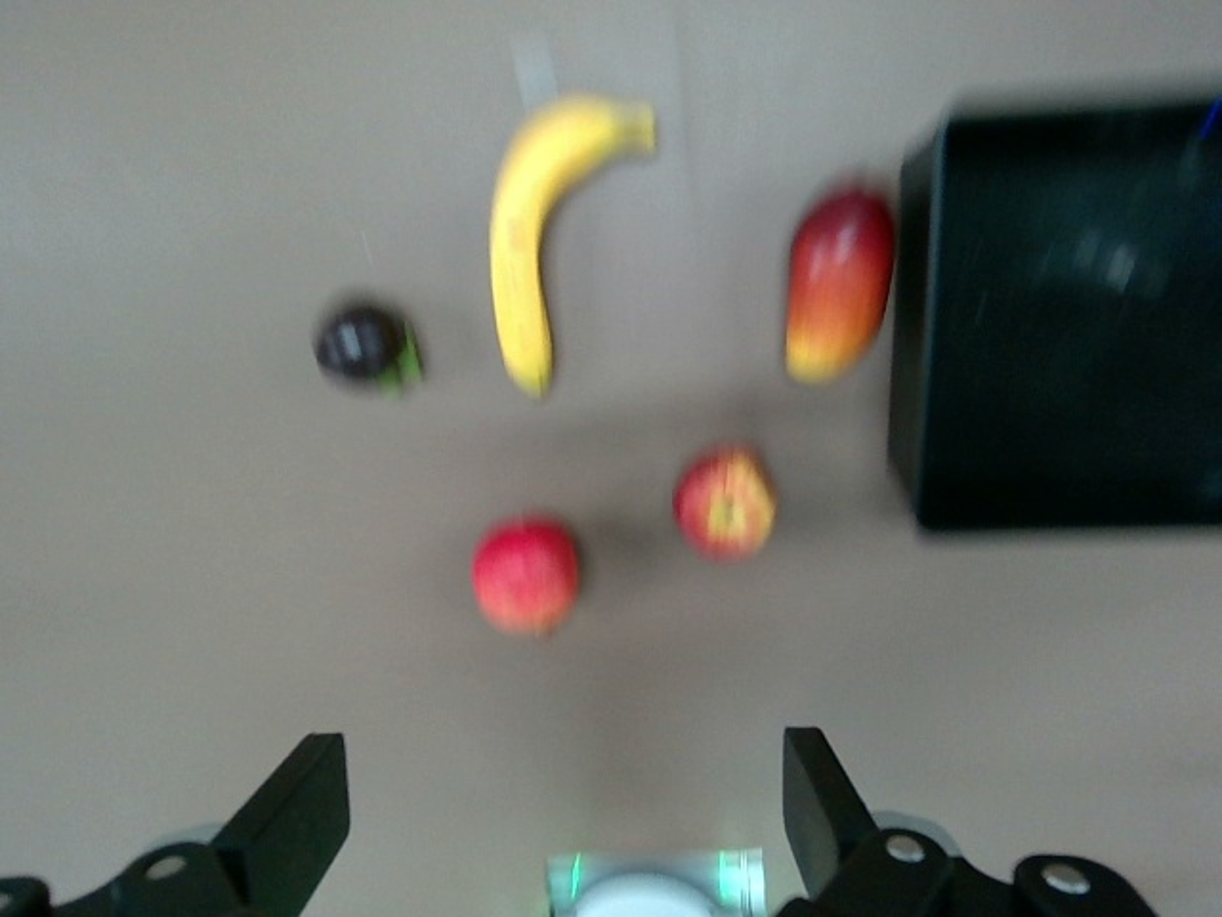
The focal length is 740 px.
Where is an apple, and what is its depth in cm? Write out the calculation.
Position in the image: (722, 495)
Endpoints: (702, 453), (747, 556)
Size in pixels = √((747 - 702)² + (556 - 453)²) = 112 px
True size ≈ 7.6 cm
Distance = focal length · true size / size in pixels = 740 · 7.6 / 112 = 50.2 cm
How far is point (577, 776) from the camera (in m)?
0.63
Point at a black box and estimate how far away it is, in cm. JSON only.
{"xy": [1058, 354], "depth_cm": 49.7}
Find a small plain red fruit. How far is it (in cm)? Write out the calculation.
Position in the image: (524, 568)
Endpoints: (526, 518), (526, 633)
Size in pixels = 633 - 518 = 115 px
True size ≈ 8.1 cm
Distance = focal length · true size / size in pixels = 740 · 8.1 / 115 = 52.1 cm
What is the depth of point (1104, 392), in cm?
50.2
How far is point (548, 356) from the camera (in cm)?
50.7
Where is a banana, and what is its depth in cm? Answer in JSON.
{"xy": [575, 134], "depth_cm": 45.6}
